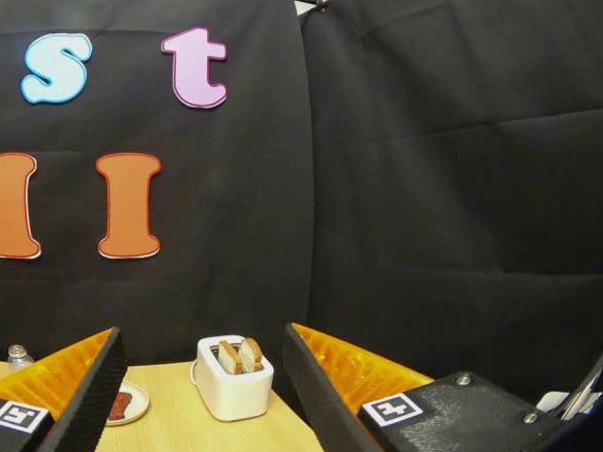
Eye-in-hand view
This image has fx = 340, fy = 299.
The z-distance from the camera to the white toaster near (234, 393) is 55.2 cm.
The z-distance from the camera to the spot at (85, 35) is 56.6 cm.
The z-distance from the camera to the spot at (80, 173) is 63.0 cm.
